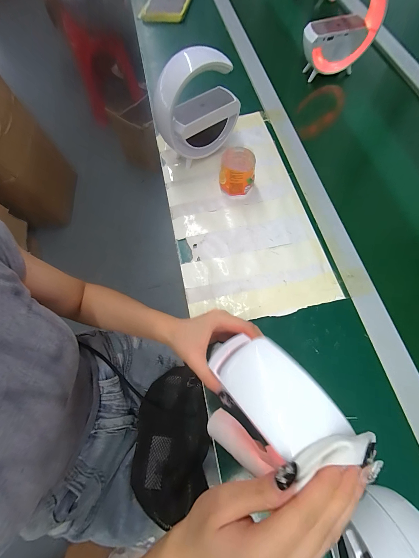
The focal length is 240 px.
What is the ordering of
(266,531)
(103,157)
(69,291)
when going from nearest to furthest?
(266,531) < (69,291) < (103,157)

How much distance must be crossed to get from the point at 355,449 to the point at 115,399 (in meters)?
0.378

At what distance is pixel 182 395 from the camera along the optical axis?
44.4 centimetres

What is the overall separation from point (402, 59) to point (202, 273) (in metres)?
0.707

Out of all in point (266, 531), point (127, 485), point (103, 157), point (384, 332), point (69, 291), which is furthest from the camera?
point (103, 157)

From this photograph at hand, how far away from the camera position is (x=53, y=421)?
24.8cm

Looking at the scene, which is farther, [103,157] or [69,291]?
[103,157]

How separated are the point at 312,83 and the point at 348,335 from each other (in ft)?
2.036

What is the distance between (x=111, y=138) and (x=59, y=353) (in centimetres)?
185.6

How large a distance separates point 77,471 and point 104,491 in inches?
2.96

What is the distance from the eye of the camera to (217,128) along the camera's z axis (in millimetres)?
432

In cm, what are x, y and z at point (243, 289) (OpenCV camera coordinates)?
(5.3, 1.7, 37.4)

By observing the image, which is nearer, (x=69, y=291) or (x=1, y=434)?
(x=1, y=434)

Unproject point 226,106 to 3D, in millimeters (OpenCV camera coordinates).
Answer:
(30, -302, 413)

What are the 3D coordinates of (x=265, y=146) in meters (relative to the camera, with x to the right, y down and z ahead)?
(0.114, -0.272, 0.485)

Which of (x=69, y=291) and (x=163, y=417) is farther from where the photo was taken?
(x=163, y=417)

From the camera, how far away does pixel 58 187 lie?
4.725ft

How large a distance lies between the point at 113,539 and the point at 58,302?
1.312 feet

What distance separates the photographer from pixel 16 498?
0.203 m

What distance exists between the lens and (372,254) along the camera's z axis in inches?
23.89

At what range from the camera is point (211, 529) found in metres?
0.165

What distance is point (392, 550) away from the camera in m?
0.180

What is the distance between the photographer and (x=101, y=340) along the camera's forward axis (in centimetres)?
47.5
